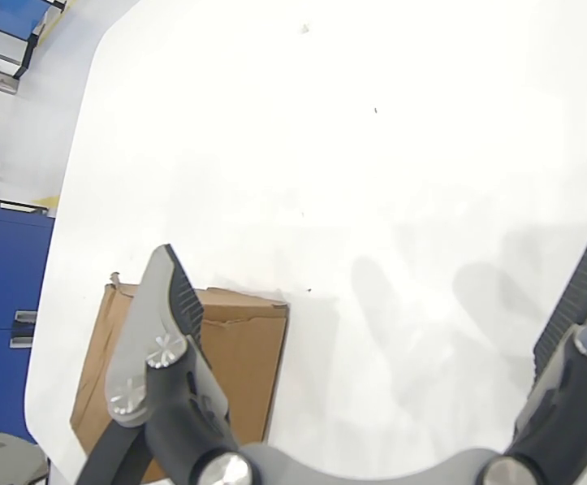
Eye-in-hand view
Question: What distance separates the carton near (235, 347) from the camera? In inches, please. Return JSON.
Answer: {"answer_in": 8.3}

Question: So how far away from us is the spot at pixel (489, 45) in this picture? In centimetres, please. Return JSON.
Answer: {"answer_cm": 17.2}

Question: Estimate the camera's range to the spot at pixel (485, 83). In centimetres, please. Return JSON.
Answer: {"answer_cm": 17.1}

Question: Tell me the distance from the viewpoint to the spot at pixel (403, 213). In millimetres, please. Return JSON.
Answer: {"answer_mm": 194}

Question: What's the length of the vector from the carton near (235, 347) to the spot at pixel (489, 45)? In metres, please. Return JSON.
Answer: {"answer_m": 0.198}

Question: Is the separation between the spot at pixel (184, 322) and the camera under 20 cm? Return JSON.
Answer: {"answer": true}

